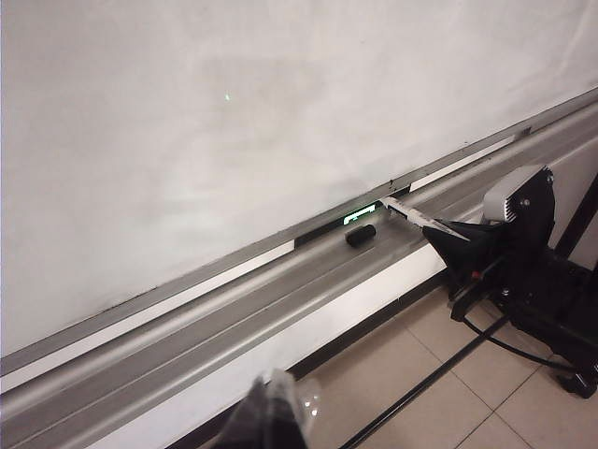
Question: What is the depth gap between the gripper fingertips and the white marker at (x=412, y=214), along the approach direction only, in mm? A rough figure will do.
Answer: About 358 millimeters.

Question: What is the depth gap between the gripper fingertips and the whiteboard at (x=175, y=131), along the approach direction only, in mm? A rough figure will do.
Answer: About 214 millimeters.

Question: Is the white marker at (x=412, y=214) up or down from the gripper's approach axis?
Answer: Down.

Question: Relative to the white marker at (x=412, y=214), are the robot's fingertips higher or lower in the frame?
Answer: Lower.

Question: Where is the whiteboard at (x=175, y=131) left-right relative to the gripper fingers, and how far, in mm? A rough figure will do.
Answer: Left by 81 millimeters.

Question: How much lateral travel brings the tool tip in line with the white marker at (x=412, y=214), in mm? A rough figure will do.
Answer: Right by 124 millimeters.

